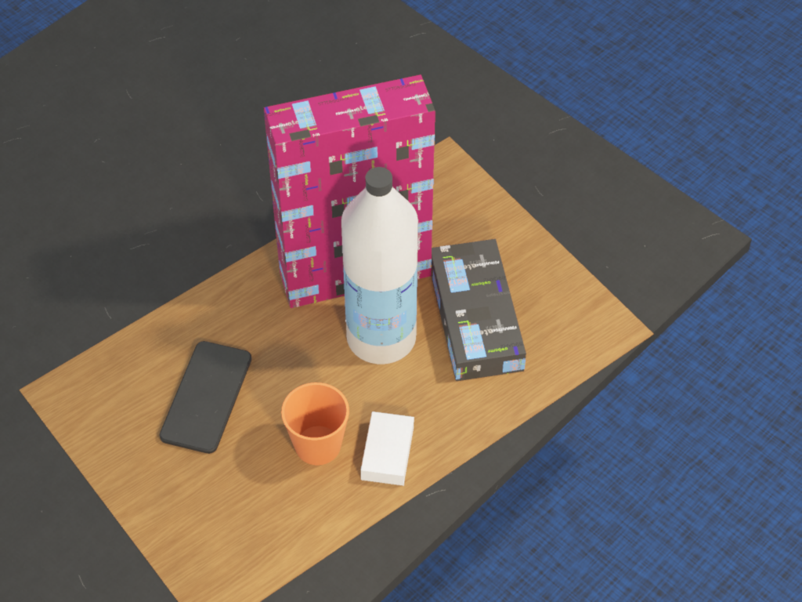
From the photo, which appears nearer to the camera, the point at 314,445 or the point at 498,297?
the point at 314,445

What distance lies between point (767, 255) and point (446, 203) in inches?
41.65

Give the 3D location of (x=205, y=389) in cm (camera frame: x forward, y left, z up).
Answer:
(206.7, 24.1, -10.8)

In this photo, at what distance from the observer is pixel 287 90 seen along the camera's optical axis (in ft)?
7.77

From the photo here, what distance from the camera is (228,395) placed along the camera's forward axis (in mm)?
2061

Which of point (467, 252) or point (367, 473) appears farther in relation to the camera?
point (467, 252)

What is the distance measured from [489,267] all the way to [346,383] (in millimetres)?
236

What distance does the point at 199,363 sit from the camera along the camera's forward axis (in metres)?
2.09

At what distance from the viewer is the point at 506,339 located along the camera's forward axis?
2069 millimetres

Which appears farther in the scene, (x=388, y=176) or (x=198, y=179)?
(x=198, y=179)

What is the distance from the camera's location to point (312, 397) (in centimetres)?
200.3

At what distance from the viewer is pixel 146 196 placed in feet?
7.40

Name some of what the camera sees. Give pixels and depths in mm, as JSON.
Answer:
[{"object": "box", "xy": [387, 448], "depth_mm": 1999}, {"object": "cup", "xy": [316, 421], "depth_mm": 2034}]

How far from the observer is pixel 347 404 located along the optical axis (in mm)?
1971

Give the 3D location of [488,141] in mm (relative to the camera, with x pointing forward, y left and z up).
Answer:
(2312, -120, 220)

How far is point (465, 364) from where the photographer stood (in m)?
2.05

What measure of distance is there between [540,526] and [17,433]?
103.7 cm

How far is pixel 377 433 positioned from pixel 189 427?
0.23 m
